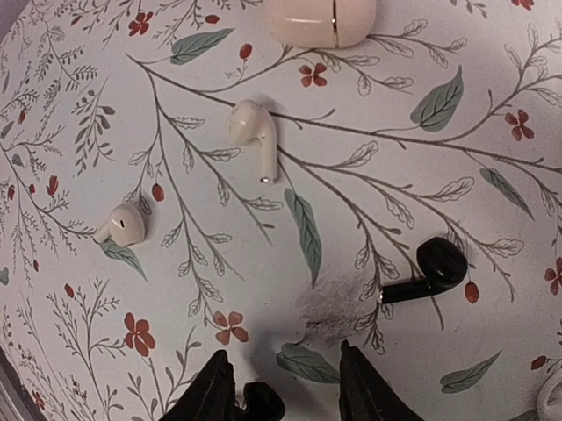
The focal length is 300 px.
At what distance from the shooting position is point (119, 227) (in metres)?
0.11

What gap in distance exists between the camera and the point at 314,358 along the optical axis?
9.9cm

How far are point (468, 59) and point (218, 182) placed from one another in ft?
0.38

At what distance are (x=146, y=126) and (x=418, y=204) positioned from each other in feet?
0.39

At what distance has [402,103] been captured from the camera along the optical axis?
0.10m

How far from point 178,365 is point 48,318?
0.307 feet

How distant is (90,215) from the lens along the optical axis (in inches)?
4.99

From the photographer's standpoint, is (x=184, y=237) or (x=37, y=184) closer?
(x=184, y=237)

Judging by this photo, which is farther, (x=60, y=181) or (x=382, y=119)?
(x=60, y=181)

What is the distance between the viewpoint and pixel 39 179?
0.14 m

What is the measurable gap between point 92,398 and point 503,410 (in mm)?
199

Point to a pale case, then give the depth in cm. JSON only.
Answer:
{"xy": [320, 17], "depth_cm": 9.0}

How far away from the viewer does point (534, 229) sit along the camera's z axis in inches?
3.39

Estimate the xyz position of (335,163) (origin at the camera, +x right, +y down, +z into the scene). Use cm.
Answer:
(1.9, -1.6, 10.5)

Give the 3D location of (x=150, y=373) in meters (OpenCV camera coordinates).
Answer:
(-0.059, 0.074, 0.112)

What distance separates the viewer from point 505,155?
0.299ft

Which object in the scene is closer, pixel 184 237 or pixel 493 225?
pixel 493 225

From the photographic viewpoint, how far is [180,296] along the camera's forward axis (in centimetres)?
11.2
